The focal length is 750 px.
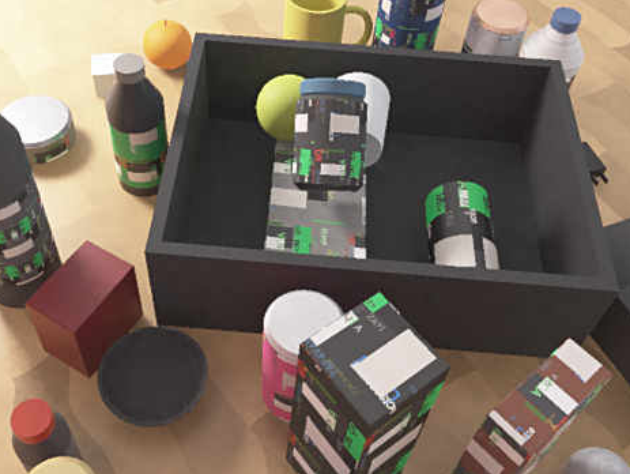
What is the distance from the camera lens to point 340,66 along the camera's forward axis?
822mm

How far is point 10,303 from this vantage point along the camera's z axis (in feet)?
2.330

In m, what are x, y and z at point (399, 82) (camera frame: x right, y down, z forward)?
(0.094, -0.173, 0.838)

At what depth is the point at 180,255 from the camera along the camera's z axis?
2.052 ft

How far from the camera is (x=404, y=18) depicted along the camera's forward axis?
2.792ft

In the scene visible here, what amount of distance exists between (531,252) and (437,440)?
24.3cm

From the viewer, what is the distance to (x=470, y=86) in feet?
2.752

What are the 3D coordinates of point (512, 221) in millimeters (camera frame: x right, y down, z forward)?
(216, -17, 830)

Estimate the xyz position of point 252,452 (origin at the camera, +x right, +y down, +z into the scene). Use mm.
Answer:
(-55, 187, 651)

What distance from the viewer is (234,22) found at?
39.93 inches

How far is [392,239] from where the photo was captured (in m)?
0.802

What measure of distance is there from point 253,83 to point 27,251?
0.325 metres

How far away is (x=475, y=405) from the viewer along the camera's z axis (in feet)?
2.285

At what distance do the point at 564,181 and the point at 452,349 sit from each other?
200 millimetres

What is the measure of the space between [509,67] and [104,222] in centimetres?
46.9

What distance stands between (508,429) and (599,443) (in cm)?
24.2

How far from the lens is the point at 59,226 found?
781 millimetres

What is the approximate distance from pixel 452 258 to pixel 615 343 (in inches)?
6.76
